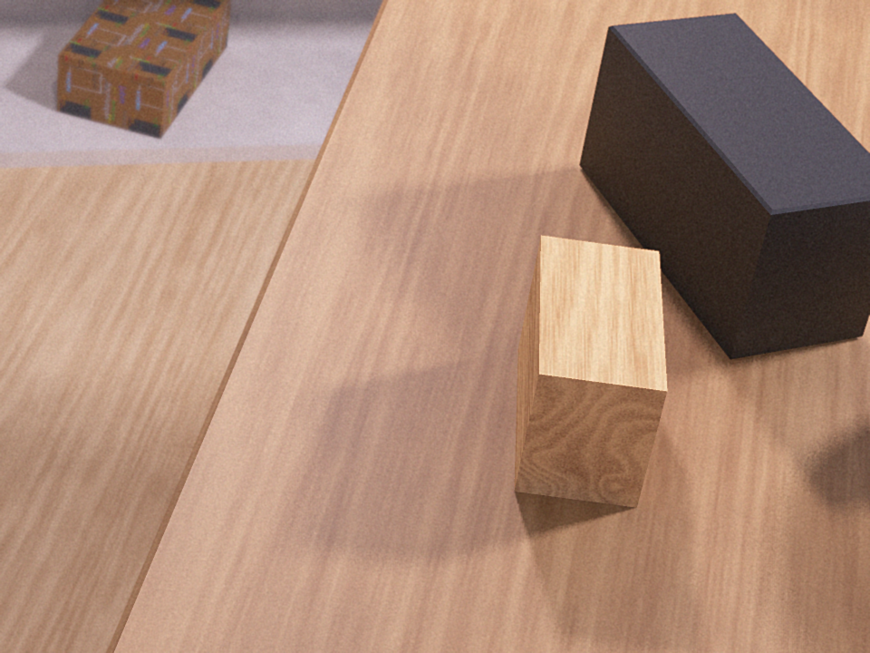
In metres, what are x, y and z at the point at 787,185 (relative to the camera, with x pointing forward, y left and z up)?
(0.506, -0.084, 0.034)

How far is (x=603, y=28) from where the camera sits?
64.6 centimetres

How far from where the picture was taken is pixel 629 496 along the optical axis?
475 millimetres

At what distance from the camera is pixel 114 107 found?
72.09 inches

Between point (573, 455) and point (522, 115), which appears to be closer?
point (573, 455)

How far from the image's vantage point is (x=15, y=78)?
1.88 metres

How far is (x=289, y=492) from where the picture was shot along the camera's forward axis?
46.6 centimetres

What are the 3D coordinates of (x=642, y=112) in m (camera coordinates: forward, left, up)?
(0.546, -0.053, 0.055)

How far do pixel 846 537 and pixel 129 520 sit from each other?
1060mm

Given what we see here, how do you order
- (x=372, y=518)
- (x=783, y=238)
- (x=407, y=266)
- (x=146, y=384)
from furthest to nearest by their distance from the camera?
(x=146, y=384)
(x=407, y=266)
(x=783, y=238)
(x=372, y=518)

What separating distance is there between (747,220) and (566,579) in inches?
4.13

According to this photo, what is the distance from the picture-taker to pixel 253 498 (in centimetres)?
46.3

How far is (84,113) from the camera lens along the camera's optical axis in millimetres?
1843

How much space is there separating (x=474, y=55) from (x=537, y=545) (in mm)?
205

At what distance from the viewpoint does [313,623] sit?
17.18 inches

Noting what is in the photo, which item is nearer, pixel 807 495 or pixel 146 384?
pixel 807 495

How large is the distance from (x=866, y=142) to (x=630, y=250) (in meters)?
0.15

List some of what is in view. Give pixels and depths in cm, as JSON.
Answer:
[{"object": "box", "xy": [733, 182], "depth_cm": 51.0}]
